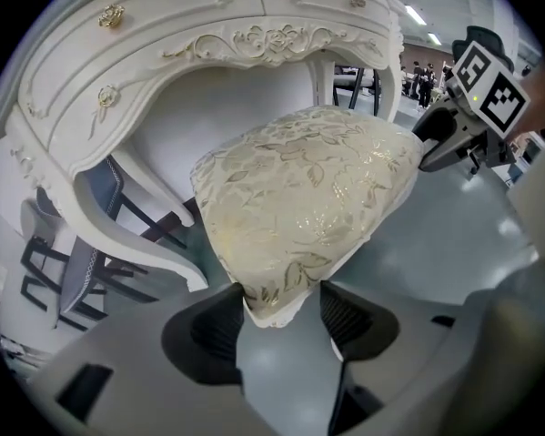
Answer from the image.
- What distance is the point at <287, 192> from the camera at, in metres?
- It's about 0.103 metres away.
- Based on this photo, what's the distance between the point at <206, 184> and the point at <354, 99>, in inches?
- They're about 39.9 inches apart.
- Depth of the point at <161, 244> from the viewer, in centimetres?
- Approximately 63.7 centimetres.
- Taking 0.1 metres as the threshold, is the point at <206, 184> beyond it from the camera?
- Yep
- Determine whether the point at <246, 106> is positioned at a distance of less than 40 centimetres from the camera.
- Nope
